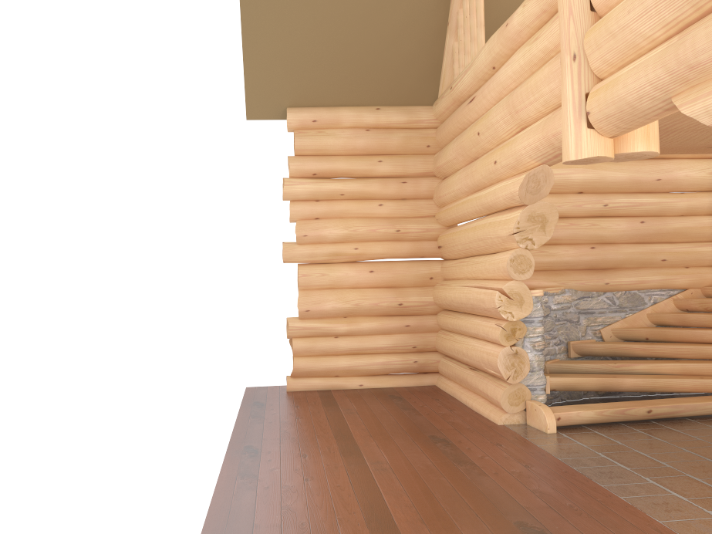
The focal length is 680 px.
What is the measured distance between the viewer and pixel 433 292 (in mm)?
10643

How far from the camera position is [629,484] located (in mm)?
5409

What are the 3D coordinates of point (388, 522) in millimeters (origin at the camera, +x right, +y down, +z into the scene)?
(224, 1763, 4715)

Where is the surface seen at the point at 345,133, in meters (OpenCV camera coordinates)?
(-0.16, -2.06, 10.59)

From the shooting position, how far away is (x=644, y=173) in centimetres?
916

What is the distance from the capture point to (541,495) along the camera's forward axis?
521 cm

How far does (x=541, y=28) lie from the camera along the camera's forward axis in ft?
22.2

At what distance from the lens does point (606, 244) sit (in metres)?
9.19

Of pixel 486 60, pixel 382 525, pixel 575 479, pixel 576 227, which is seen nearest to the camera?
pixel 382 525

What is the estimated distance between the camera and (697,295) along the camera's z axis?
9.35m

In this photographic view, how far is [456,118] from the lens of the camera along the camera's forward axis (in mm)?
9456

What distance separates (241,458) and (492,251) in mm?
3967

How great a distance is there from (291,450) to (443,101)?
569 cm

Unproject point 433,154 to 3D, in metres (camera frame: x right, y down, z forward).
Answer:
(1.22, -1.77, 10.84)

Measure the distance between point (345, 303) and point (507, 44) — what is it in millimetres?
4664

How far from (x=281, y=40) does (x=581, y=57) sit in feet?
18.1

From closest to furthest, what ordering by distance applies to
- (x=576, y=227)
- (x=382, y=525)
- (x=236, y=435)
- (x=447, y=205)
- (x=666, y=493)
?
(x=382, y=525) < (x=666, y=493) < (x=236, y=435) < (x=576, y=227) < (x=447, y=205)

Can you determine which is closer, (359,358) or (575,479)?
(575,479)

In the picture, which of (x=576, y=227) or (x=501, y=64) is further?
(x=576, y=227)

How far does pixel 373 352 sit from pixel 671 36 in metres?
7.04

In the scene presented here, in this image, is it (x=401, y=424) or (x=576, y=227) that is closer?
(x=401, y=424)

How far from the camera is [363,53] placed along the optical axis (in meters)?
10.2

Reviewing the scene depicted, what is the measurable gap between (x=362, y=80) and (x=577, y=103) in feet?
17.8
